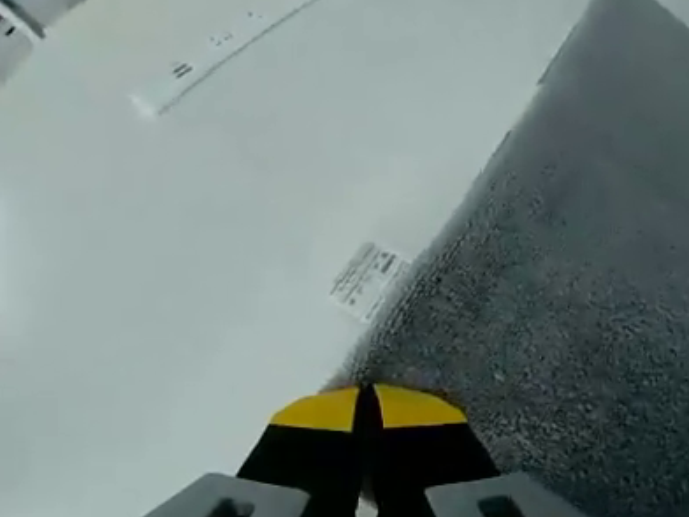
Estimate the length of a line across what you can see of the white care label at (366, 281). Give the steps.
Physical size ≈ 3.0 cm
Opposite edges: (345, 310), (390, 251)
Size in the image = √((390 - 345)² + (310 - 251)²) = 74 px
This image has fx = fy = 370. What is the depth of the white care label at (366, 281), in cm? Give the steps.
Depth = focal length × physical size / size in the image = 370 × 3.0 / 74 = 15.0 cm
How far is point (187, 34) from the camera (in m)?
0.270
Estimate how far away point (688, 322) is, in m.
0.108
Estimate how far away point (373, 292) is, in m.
0.144
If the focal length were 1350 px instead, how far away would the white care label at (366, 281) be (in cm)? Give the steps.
Depth = focal length × physical size / size in the image = 1350 × 3.0 / 74 = 54.7 cm
